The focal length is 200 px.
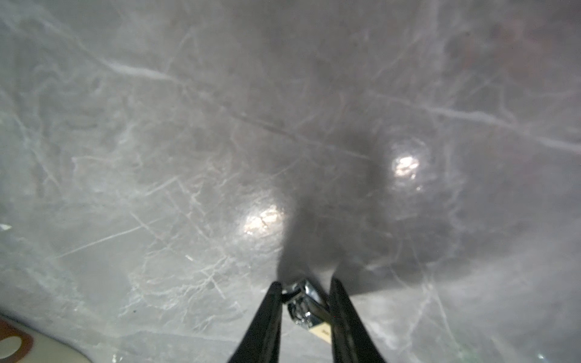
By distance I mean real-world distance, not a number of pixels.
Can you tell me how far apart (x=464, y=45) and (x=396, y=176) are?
39mm

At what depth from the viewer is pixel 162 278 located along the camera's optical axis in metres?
0.110

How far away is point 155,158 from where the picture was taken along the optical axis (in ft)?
0.265

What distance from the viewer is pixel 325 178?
7.6 cm

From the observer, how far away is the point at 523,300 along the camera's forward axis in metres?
0.088

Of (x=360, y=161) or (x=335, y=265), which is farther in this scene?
(x=335, y=265)

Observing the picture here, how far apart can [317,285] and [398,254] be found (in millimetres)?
39

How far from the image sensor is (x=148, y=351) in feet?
0.468

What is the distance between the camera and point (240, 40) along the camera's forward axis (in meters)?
0.061

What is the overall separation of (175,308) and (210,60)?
126 millimetres

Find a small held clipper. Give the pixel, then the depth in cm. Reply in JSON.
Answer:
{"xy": [303, 305], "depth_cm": 9.5}

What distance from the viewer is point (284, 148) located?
0.073m

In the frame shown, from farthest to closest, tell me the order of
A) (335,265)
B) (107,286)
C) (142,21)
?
(107,286) → (335,265) → (142,21)

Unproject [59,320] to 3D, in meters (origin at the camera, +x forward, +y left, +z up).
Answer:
(0.140, 0.162, -0.091)

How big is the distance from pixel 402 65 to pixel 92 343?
243mm

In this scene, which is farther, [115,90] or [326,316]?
[326,316]

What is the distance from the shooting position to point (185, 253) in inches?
3.93

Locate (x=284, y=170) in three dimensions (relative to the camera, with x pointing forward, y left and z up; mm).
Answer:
(77, 4, 3)
